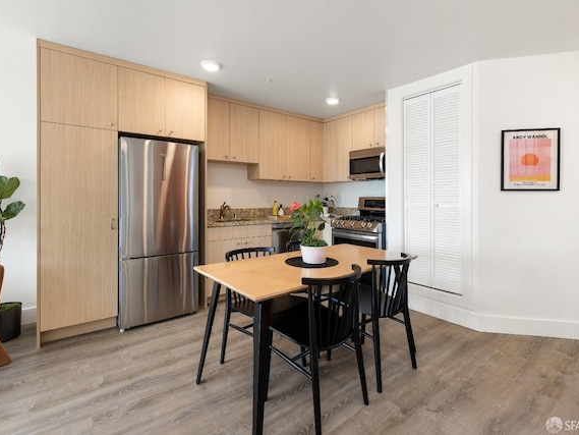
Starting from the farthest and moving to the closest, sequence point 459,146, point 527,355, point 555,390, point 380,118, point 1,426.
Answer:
point 380,118
point 459,146
point 527,355
point 555,390
point 1,426

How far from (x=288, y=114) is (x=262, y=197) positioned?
4.16 ft

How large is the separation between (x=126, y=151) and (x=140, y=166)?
172mm

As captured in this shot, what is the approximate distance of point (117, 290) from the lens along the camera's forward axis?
112 inches

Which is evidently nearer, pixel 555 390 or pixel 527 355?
pixel 555 390

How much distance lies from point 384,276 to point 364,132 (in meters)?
2.36

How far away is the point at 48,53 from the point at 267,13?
71.6 inches

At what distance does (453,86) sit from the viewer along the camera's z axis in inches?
119

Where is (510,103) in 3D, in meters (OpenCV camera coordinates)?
(1.99, -1.03, 2.76)

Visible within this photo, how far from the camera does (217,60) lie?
2.79 m

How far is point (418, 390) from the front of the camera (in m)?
1.96

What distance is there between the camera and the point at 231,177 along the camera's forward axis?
434 cm

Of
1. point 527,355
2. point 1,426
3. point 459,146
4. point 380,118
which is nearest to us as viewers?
point 1,426

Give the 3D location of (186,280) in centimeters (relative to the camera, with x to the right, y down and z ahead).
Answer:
(-106, 65, 315)

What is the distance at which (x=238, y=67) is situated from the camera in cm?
294

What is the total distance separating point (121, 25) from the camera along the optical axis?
2230 mm

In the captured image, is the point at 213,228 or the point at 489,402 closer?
the point at 489,402

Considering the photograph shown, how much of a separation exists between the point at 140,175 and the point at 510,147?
11.1 feet

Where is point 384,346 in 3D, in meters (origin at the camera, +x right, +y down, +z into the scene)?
(0.78, 1.06, 2.52)

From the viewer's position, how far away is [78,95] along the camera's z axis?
2.59 metres

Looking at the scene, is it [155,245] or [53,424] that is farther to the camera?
[155,245]

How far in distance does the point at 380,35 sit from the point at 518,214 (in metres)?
1.99

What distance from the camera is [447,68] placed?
297 cm
